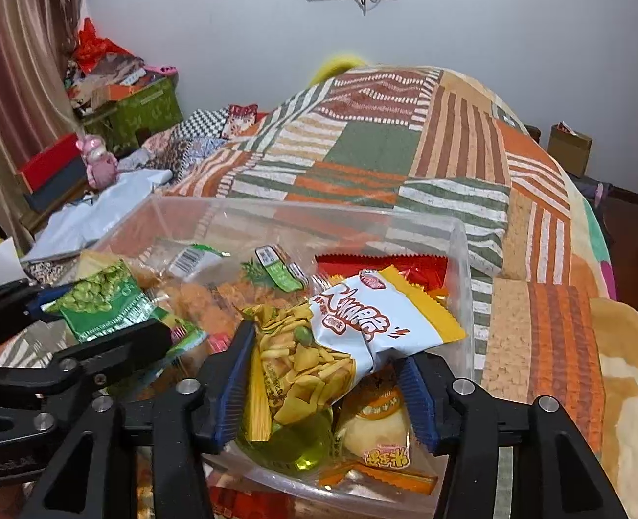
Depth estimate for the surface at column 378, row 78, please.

18.4 inches

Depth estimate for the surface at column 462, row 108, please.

16.6 inches

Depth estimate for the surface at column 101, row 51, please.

46.3 inches

